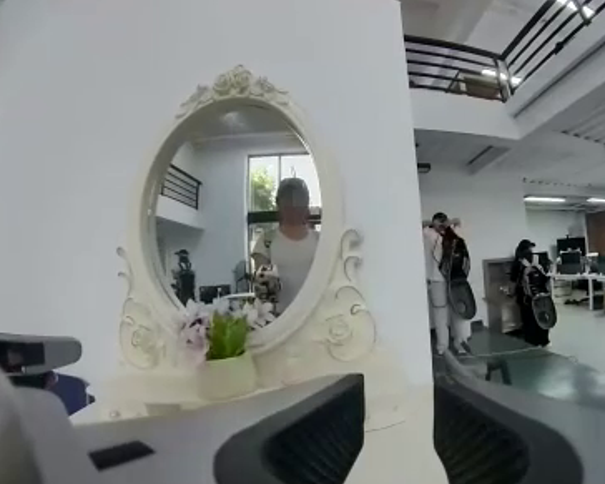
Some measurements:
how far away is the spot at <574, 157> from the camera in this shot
2.16m
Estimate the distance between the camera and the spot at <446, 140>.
2.31m
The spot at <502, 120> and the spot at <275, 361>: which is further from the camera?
the spot at <502, 120>
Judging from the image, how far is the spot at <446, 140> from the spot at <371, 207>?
2.41m
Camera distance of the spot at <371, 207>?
0.59m
